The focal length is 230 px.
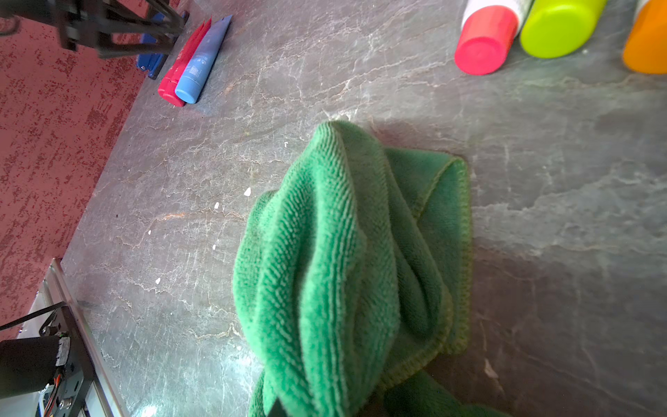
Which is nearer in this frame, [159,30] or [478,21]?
[478,21]

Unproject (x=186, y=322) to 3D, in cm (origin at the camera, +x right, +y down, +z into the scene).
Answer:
(-14.2, 10.8, 23.1)

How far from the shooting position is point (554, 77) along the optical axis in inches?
5.01

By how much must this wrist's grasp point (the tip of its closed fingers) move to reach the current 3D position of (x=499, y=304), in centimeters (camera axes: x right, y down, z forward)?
(8.2, -0.5, 1.9)

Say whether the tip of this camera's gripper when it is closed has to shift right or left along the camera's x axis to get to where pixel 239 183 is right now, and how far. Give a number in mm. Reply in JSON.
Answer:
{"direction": "left", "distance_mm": 96}

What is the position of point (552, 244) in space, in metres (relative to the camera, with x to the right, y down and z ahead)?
(0.105, 0.017, 0.110)

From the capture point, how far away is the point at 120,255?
0.352 meters

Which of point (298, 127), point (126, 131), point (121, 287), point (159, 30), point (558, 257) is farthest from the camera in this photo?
point (126, 131)

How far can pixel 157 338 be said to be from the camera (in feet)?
0.812

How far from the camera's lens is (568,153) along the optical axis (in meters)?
0.116

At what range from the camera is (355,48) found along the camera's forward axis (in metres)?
0.214

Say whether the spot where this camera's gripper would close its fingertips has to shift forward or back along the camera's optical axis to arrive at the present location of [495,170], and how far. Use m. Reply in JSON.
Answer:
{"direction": "forward", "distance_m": 0.035}

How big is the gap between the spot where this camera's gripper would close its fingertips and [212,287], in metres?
0.174

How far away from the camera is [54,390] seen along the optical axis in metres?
0.300

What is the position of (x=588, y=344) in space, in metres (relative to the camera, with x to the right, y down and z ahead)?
(0.106, 0.054, 0.096)

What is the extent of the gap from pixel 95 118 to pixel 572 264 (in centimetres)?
81.7

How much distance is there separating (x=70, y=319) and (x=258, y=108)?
0.441m

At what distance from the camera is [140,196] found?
1.229 feet

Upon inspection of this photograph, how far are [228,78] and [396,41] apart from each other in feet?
0.800

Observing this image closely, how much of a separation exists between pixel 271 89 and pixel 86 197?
0.600 m

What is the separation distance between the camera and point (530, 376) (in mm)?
102

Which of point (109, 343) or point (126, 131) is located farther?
point (126, 131)

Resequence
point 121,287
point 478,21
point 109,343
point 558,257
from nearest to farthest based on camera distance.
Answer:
point 558,257
point 478,21
point 109,343
point 121,287

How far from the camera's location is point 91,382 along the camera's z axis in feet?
0.960

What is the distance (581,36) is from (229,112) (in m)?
0.317

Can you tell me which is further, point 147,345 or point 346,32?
point 147,345

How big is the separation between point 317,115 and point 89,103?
64.0 cm
